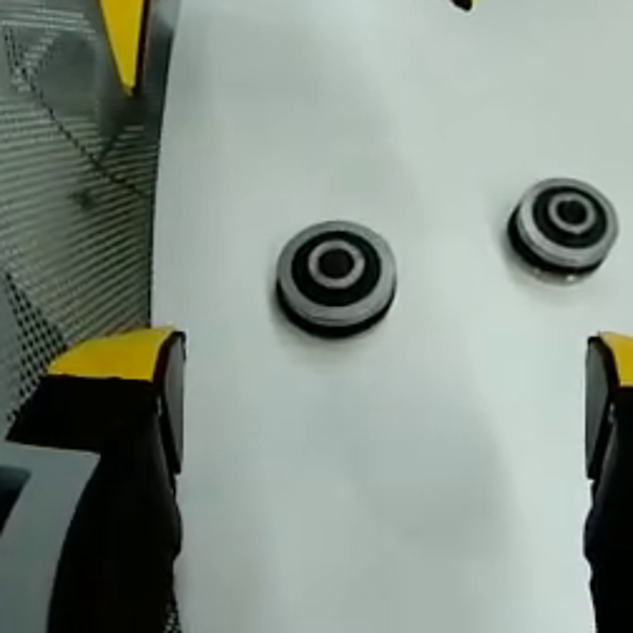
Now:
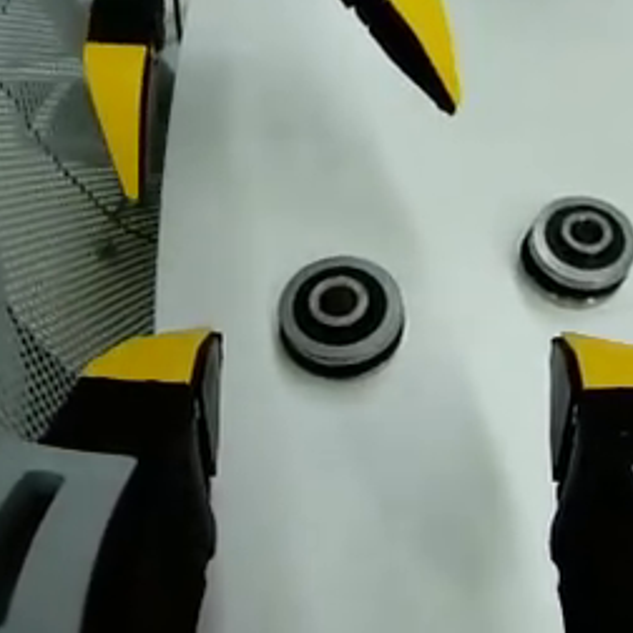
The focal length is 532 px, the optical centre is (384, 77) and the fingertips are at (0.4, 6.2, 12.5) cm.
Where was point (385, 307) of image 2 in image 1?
[379, 272]
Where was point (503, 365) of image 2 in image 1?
[490, 335]
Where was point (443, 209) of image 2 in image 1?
[436, 179]
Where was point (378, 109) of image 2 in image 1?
[378, 70]
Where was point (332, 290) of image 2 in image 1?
[330, 253]
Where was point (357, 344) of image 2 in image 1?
[351, 306]
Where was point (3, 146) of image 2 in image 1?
[1, 96]
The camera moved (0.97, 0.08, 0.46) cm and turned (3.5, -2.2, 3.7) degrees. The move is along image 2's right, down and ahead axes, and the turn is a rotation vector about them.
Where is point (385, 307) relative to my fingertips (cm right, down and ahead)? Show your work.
In image 1: (379, 272)
Lens distortion: noticeable, but triangulation still works here
Corrected for the turn = (379, 272) rotated by (-3.5, 2.2, -3.7) degrees = (414, 309)
Disparity in x = 414 - 385 = 29 px
Pixels from centre = 414 - 384 = 30 px
Depth = (focal length * move right - pixels from centre * move ahead) / disparity = (532 * 0.97 - 30 * 0.46) / 29 = (516.04 - 13.8) / 29 = 502.24 / 29 = 17.3 cm
Right of the camera: about 0.0 cm
Down from the camera: about 8.0 cm
From the fingertips = (right, down, depth) - fingertips = (0.0, 8.0, 17.3) - (0.4, 6.2, 12.5) = (-0.4, 1.8, 4.8) cm
Would the fingertips close on that exact spot? no
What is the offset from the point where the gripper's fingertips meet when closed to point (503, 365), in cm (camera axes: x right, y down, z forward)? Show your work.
In image 1: (490, 335)
Lens distortion: noticeable, but triangulation still works here
Corrected for the turn = (490, 335) rotated by (-3.5, 2.2, -3.7) degrees = (533, 371)
Disparity in x = 533 - 503 = 30 px
Pixels from centre = 533 - 384 = 149 px
Depth = (focal length * move right - pixels from centre * move ahead) / disparity = (532 * 0.97 - 149 * 0.46) / 30 = (516.04 - 68.54) / 30 = 447.5 / 30 = 14.9 cm
Right of the camera: about 3.8 cm
Down from the camera: about 9.2 cm
From the fingertips = (right, down, depth) - fingertips = (3.8, 9.2, 14.9) - (0.4, 6.2, 12.5) = (3.4, 3.0, 2.4) cm
Would the fingertips close on that exact spot? no
